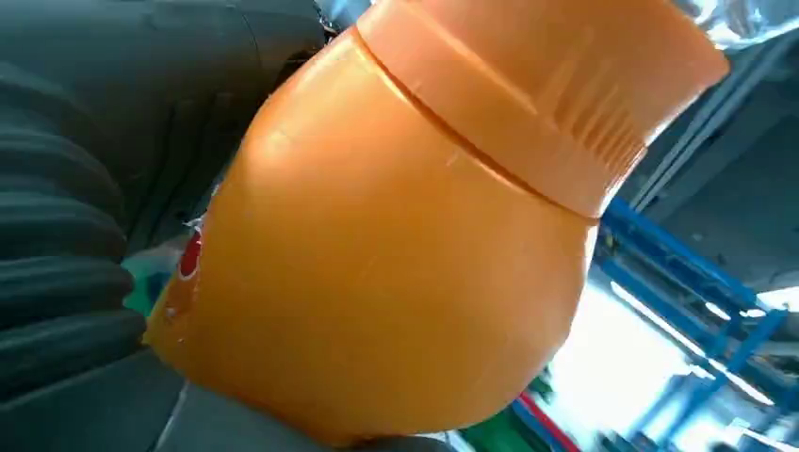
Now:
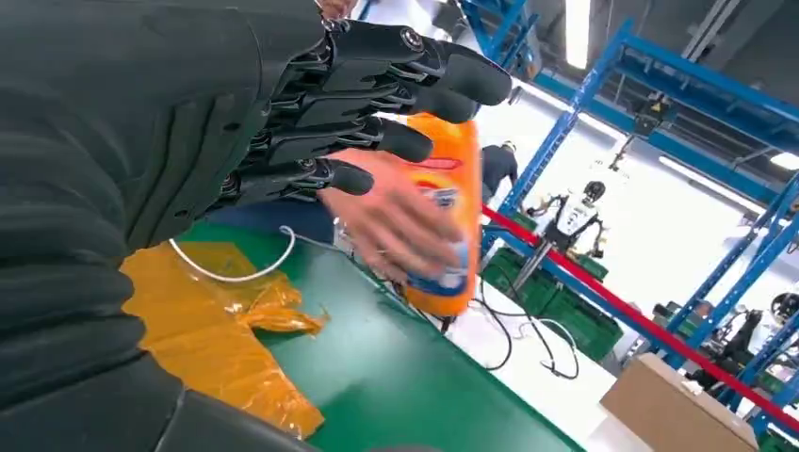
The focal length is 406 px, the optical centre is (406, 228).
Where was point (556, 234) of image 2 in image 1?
hidden
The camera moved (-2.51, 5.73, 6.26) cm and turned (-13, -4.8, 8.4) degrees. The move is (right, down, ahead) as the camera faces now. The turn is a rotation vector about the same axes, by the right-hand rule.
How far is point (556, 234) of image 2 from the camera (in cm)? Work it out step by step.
In image 1: hidden, so can't triangulate
Estimated depth ≈ 397.9 cm
